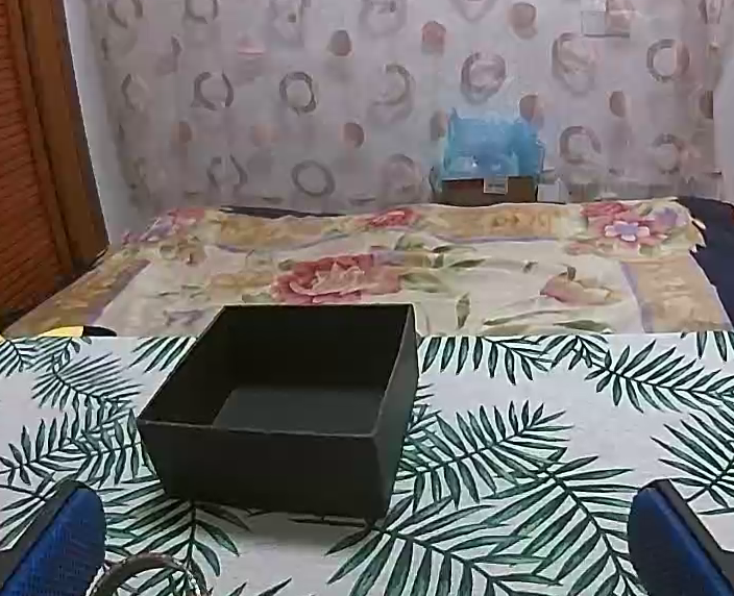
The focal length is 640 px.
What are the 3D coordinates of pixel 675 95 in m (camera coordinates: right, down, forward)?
(1.038, -0.689, 1.917)

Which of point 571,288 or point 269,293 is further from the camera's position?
point 269,293

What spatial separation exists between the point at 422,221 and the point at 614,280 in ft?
1.64

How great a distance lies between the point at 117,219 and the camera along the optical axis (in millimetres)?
2516

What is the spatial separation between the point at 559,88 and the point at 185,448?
2022 millimetres

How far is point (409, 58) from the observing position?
207.2 cm

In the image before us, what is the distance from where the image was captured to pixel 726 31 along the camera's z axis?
1808 mm

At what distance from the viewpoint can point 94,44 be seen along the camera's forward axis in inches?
86.09

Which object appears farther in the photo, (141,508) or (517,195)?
(517,195)

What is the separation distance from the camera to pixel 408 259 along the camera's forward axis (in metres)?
1.34

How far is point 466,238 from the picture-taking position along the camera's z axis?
1400 mm

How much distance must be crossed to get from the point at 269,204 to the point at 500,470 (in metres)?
2.13

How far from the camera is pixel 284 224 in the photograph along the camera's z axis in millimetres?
1583

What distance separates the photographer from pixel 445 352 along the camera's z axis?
44.6 cm

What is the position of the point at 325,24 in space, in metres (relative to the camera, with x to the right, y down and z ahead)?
(-0.140, -0.934, 2.052)

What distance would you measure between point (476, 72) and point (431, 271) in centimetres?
108.1

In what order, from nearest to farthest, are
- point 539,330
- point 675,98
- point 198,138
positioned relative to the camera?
1. point 539,330
2. point 675,98
3. point 198,138

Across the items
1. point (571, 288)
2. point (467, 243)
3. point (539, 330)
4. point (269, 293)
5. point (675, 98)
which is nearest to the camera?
point (539, 330)

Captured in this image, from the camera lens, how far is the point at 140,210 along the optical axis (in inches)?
97.50

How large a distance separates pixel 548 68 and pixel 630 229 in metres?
0.90

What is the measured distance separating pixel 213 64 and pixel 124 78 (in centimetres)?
38.0

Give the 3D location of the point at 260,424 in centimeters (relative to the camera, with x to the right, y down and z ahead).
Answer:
(-6.7, 7.9, 39.2)
